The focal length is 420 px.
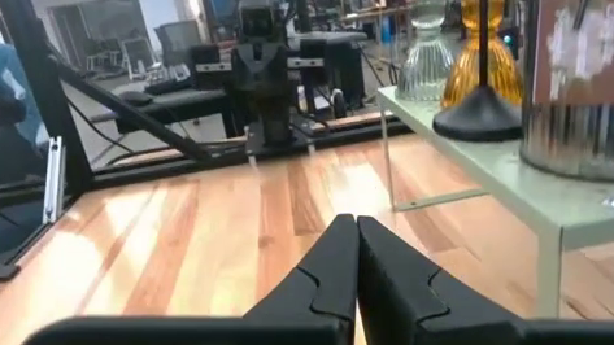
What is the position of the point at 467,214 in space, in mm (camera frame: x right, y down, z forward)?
(183, 48, 476)

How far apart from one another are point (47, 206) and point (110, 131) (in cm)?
21.8

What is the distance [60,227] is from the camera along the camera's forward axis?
0.63 metres

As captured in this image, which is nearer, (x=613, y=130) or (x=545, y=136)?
(x=613, y=130)

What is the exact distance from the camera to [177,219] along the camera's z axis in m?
0.59

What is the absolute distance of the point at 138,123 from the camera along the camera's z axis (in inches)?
27.94

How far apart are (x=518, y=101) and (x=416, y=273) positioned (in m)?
0.28

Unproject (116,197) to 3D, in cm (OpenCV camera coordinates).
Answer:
(-31.6, 4.2, 70.4)

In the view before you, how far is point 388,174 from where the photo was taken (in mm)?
579

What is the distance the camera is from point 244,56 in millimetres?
545

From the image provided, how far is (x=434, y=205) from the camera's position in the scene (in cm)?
50.9

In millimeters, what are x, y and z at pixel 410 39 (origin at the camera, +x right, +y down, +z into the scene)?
(101, -129, 403)

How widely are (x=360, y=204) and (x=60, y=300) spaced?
1.160 feet

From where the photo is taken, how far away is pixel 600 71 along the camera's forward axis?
0.558 ft

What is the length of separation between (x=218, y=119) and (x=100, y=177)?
0.42m

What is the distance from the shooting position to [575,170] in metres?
0.20

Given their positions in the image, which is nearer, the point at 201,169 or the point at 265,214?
the point at 265,214

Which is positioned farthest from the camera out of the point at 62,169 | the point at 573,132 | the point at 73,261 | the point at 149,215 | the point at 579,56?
the point at 62,169

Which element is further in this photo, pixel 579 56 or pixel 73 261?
pixel 73 261

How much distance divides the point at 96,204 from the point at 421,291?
0.72 metres

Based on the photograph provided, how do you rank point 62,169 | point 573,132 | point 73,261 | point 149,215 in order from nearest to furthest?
point 573,132, point 73,261, point 149,215, point 62,169

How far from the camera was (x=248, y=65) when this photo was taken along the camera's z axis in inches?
21.19

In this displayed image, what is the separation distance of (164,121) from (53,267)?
2.027 feet
